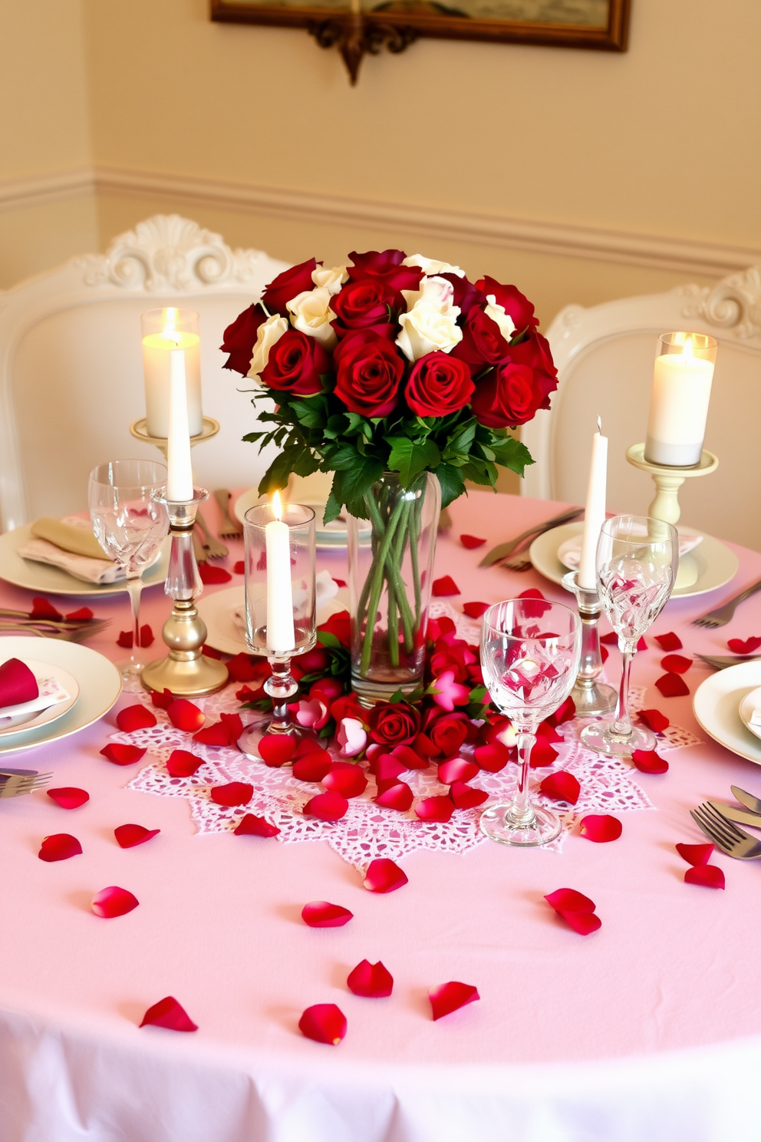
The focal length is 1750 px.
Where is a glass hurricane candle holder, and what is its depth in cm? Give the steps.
Position in the image: (278, 604)
Edge pixels: (257, 760), (278, 495)
Size in pixels = √((278 − 257)² + (760 − 495)²) = 266 px
Physical size ≈ 24.2 cm
Distance = focal length × physical size / size in pixels = 1750 × 24.2 / 266 = 159.2 cm
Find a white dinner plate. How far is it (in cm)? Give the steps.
Position in the image: (702, 557)
Edge pixels: (528, 548), (736, 569)
Size in pixels = √((736 − 528)² + (569 − 548)²) = 209 px
Physical size ≈ 23.9 cm
Distance = focal length × physical size / size in pixels = 1750 × 23.9 / 209 = 200.1 cm
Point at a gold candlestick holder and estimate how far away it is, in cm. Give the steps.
Position in the image: (184, 613)
Edge pixels: (186, 695), (193, 490)
Size in pixels = √((193 − 186)² + (695 − 490)²) = 205 px
Physical size ≈ 20.1 cm
Distance = focal length × physical size / size in pixels = 1750 × 20.1 / 205 = 171.6 cm
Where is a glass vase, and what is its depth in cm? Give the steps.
Position in the image: (391, 584)
Edge pixels: (380, 700), (398, 474)
Size in pixels = √((398 − 380)² + (700 − 474)²) = 227 px
Physical size ≈ 21.2 cm
Distance = focal length × physical size / size in pixels = 1750 × 21.2 / 227 = 163.4 cm
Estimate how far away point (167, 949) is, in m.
1.37
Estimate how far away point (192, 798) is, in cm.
154.9
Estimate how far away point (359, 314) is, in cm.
151.3
